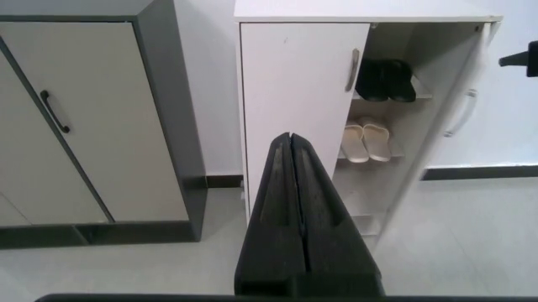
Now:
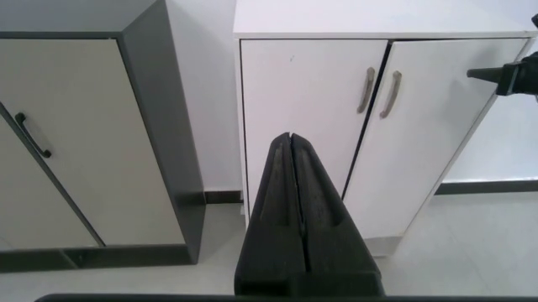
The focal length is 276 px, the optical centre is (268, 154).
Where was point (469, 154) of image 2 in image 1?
[456, 140]
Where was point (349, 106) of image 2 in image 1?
[337, 85]
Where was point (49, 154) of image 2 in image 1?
[67, 130]
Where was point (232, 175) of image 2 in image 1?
[233, 160]
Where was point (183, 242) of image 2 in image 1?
[187, 219]
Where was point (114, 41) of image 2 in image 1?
[130, 24]
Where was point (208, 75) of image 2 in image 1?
[210, 63]
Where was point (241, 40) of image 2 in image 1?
[241, 23]
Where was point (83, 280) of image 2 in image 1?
[93, 256]
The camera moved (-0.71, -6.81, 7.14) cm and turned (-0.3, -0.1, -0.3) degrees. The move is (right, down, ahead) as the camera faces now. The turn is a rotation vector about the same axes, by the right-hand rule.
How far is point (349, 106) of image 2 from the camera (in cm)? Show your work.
In image 1: (337, 85)
Lens distortion: small
With the camera's turn undone = (337, 85) rotated by (0.3, 0.1, 0.3) degrees = (338, 84)
Shift in y = 84 - 106 = -22 px
Pixels from centre = 84 - 154 = -70 px
Depth = (focal length * move down - pixels from centre * move ahead) / shift = (276 * (-6.81) - (-70) * 7.14) / (-22) = (-1879.56 - (-499.8)) / (-22) = -1379.76 / (-22) = 62.7 cm
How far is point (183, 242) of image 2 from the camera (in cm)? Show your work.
In image 1: (187, 219)
Lens distortion: small
With the camera's turn undone = (187, 219) rotated by (0.3, 0.1, 0.3) degrees = (187, 217)
Shift in y = 217 - 242 = -25 px
Pixels from centre = 217 - 154 = 63 px
Depth = (focal length * move down - pixels from centre * move ahead) / shift = (276 * (-6.81) - 63 * 7.14) / (-25) = (-1879.56 - 449.82) / (-25) = -2329.38 / (-25) = 93.2 cm
